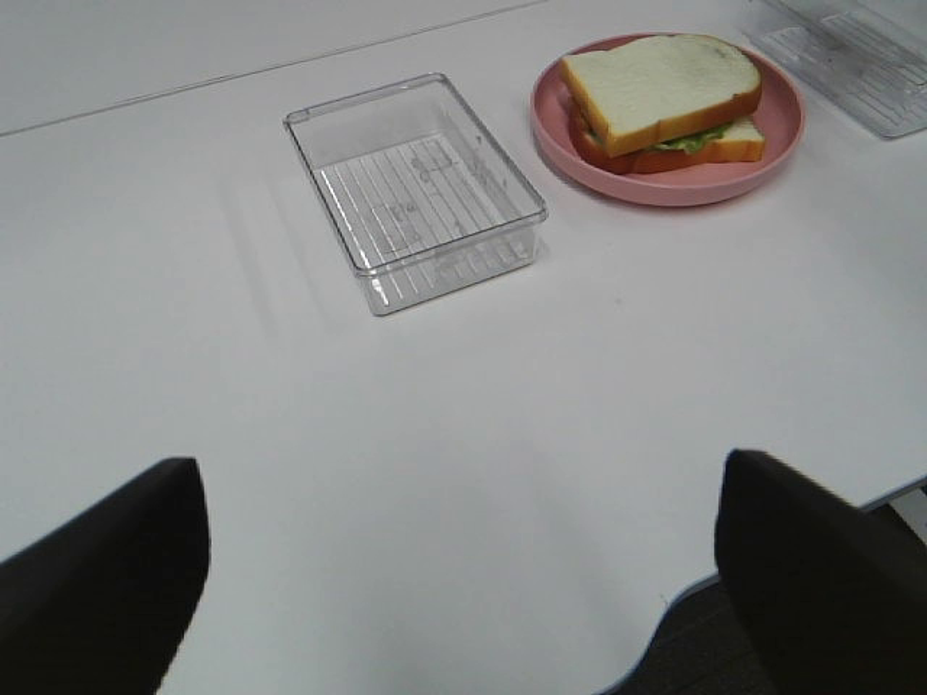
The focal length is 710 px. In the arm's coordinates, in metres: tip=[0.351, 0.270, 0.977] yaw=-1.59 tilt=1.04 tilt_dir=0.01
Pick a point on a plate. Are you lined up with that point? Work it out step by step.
Plate: at (703, 184)
Going straight down, the gripper lands: below the picture
Gap right in the picture ≈ 0.165 m
Gap up in the picture ≈ 0.336 m
Picture right, in the arm's axes = (cos(yaw), sin(yaw)) = (cos(-1.59), sin(-1.59)) = (-0.019, -1.000)
Picture up, in the arm's axes = (-sin(yaw), cos(yaw)) = (1.000, -0.019)
Move = gap right × picture right + gap up × picture up = 0.165 × (-0.019, -1.000) + 0.336 × (1.000, -0.019) = (0.333, -0.171) m
Target = tip + move = (0.351, 0.270) + (0.333, -0.171) = (0.684, 0.099) m
Length of the move = √(0.333² + (-0.171)²) = 0.374 m
Lined up (within 0.02 m)? 0.374 ≥ 0.02, so no
